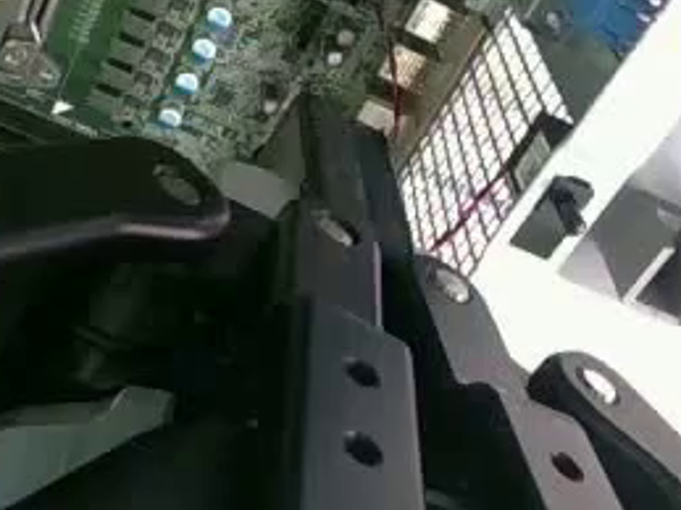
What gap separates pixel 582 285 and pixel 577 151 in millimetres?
234

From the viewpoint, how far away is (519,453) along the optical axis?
0.318ft

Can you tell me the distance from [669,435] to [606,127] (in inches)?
3.79

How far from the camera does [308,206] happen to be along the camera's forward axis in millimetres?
132

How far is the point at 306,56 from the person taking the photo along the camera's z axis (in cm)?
35.5

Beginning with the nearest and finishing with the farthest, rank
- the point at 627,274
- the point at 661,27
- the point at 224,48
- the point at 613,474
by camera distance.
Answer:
1. the point at 613,474
2. the point at 661,27
3. the point at 224,48
4. the point at 627,274

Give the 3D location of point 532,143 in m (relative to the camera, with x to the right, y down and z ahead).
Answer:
(0.040, -0.024, 0.225)

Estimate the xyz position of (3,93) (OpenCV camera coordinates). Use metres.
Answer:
(-0.119, -0.057, 0.359)

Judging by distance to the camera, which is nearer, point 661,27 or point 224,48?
point 661,27

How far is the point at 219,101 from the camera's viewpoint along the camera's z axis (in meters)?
0.36

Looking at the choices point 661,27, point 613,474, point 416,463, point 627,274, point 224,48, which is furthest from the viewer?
point 627,274

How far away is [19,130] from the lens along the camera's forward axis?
14.40 inches

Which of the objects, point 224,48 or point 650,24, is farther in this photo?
point 224,48

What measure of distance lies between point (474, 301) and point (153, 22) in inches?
9.48

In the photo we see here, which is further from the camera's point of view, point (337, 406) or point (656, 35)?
point (656, 35)

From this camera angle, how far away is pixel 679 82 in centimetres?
20.0

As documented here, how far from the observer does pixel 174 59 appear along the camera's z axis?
1.161 feet

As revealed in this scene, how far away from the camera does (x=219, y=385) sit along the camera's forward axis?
0.367ft

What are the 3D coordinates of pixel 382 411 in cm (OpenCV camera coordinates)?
(0.4, 1.4, 9.3)

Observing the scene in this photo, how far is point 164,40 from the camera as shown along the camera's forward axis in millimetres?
349

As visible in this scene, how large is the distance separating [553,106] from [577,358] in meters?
0.13

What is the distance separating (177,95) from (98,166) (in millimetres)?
256

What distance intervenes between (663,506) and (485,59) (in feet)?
0.71
